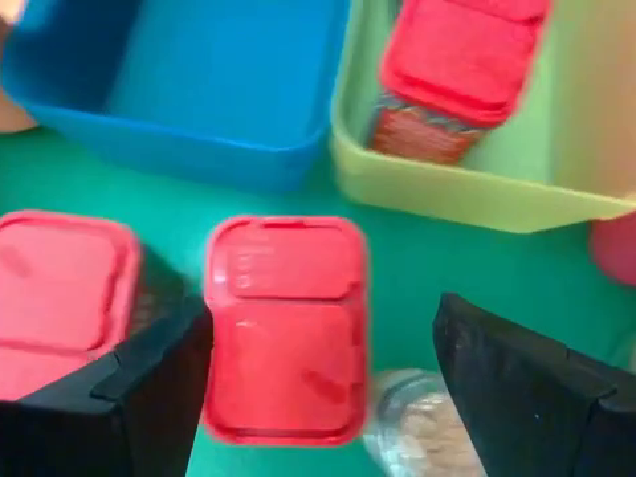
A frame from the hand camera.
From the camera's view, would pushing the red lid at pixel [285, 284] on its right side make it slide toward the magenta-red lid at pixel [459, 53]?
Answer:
no
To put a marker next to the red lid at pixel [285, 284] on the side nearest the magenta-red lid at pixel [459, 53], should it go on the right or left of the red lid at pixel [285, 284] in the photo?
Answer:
right
